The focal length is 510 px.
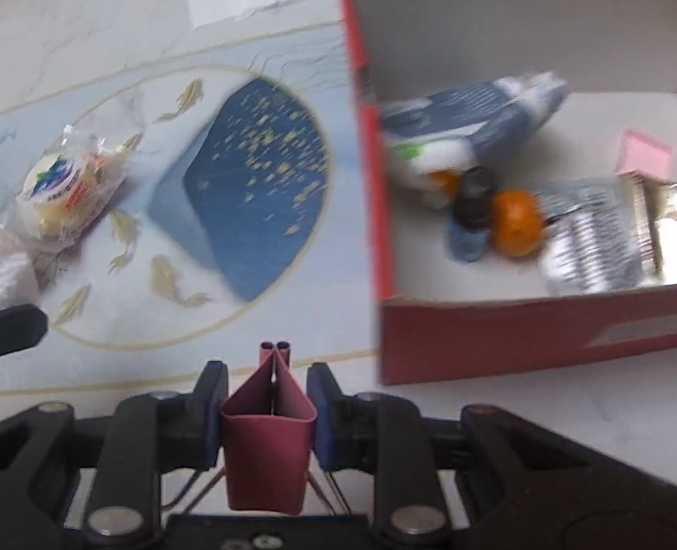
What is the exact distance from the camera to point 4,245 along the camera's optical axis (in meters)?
0.171

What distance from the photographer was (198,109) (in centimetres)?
38.1

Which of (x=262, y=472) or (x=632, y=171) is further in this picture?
(x=632, y=171)

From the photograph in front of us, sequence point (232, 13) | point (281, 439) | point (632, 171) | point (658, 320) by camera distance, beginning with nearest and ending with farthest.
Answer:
point (281, 439) < point (658, 320) < point (632, 171) < point (232, 13)

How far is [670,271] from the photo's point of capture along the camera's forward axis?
0.262 meters

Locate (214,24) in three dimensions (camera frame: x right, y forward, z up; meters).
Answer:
(-0.112, 0.433, 0.236)

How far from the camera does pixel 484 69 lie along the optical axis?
33.5cm

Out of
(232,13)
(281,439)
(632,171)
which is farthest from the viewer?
(232,13)

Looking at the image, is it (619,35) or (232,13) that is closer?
(619,35)

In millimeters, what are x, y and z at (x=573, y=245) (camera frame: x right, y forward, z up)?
(139, 279, 16)

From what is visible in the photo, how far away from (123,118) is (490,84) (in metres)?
0.290

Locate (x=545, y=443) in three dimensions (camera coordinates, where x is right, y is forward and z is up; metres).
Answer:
(0.036, 0.079, -0.028)

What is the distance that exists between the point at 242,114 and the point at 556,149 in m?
0.233

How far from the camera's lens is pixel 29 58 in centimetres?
45.7

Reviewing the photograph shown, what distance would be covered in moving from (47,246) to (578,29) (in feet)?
1.295

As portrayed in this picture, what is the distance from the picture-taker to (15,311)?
16.3 cm

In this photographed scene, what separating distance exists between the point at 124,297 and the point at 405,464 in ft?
0.916

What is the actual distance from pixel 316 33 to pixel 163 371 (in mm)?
306

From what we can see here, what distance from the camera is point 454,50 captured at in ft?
1.049

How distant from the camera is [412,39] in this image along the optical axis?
0.311 meters

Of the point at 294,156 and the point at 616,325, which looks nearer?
the point at 616,325

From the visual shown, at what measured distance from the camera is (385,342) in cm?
21.0

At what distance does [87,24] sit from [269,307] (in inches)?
16.23
